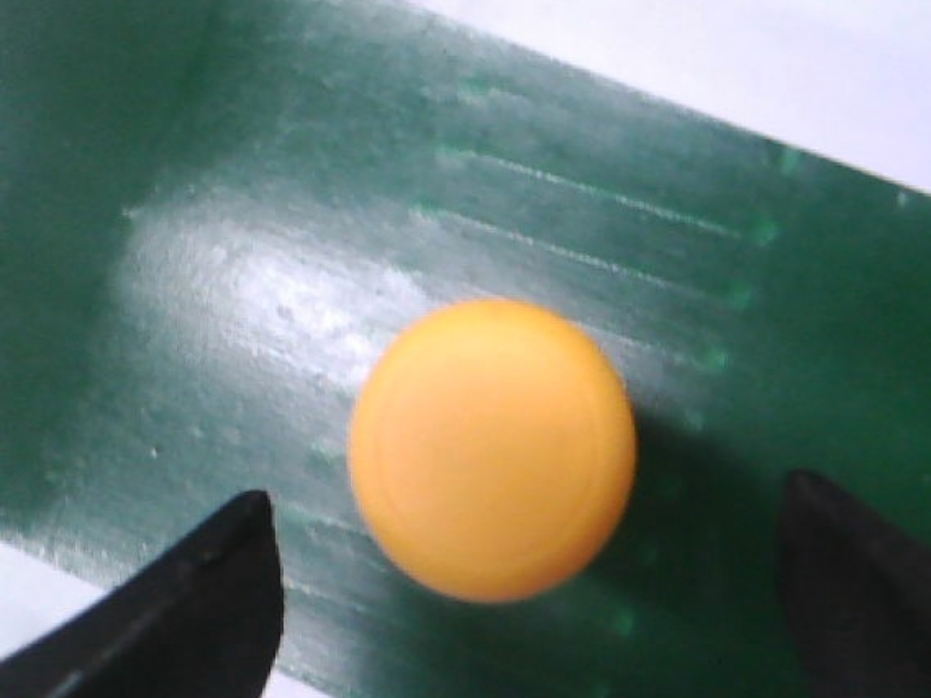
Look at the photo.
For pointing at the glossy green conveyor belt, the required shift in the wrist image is up.
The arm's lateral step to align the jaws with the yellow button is 0.7 cm to the left.
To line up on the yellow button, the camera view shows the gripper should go up.
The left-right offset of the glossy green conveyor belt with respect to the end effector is 6.3 cm to the left.
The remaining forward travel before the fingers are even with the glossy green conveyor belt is 9.2 cm.
